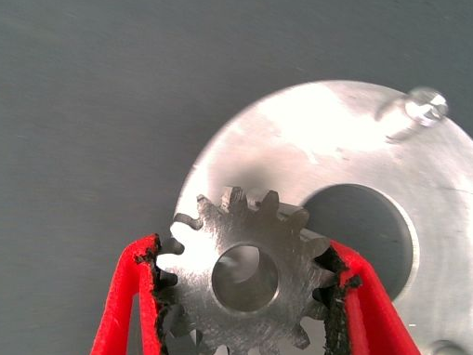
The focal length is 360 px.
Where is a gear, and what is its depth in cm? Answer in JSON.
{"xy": [255, 310], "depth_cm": 7.8}
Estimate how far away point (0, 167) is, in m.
0.14
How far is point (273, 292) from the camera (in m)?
0.08
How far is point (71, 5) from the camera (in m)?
0.16
